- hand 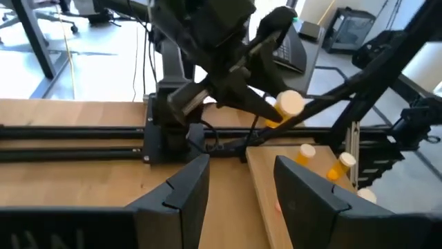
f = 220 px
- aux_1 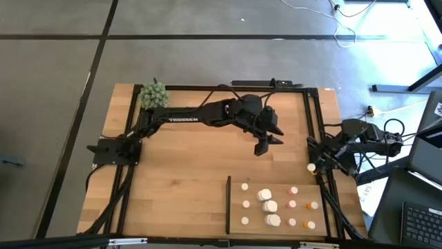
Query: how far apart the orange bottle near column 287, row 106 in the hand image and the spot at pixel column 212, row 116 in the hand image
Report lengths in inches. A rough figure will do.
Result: Approximately 13 inches.
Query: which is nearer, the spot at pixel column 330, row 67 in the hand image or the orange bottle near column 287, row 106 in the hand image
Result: The orange bottle near column 287, row 106 in the hand image.
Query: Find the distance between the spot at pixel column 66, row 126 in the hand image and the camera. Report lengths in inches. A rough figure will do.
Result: Approximately 18 inches.
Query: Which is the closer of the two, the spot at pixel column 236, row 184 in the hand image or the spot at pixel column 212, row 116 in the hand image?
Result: The spot at pixel column 236, row 184 in the hand image.
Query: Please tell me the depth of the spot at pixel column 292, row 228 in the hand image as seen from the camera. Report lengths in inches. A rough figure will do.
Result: Approximately 3 inches.
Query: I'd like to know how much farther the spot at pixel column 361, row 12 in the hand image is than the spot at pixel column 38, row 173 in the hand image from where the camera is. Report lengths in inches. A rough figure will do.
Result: Approximately 101 inches.
